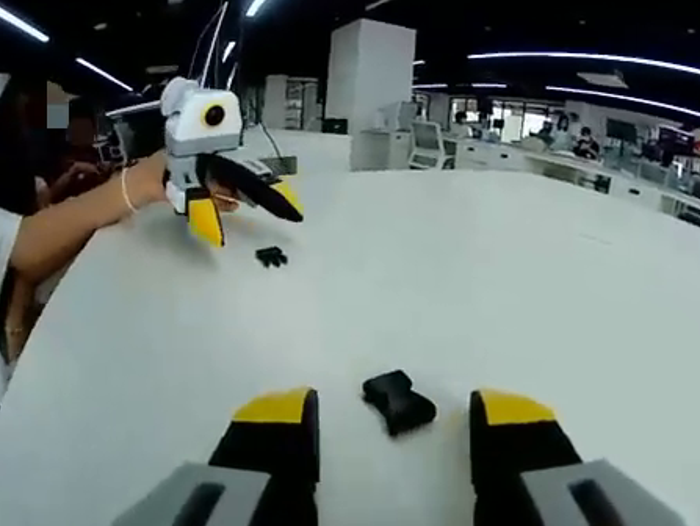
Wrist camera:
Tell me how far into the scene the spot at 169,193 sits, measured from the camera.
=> 0.279 m.
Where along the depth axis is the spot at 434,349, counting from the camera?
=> 0.166 m.
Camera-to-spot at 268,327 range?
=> 0.181 m.
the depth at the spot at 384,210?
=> 0.412 m.
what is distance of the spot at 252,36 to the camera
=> 4.497 m.
